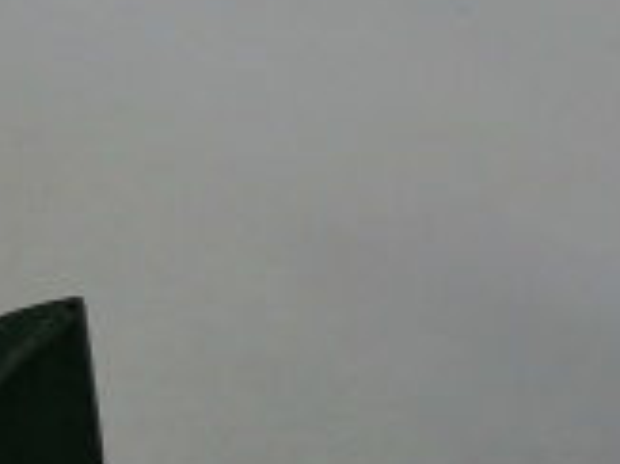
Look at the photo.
lens-to-spot at (378, 416) distance	6.8in
measured depth of the spot at (180, 302)	7.6in
the spot at (89, 32) depth (from camera)	10.6in
